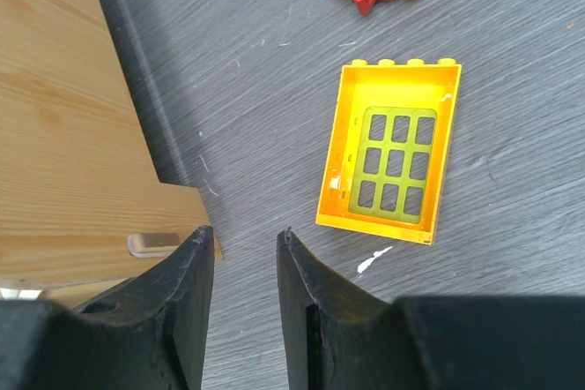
(1) left or right for the headboard at 6,124
Reply in plain English.
Solution: left
(2) How far ahead, along the approach direction, is the headboard at 6,124 from the gripper fingers? Reply in plain English.
Solution: About 63 mm along the axis.
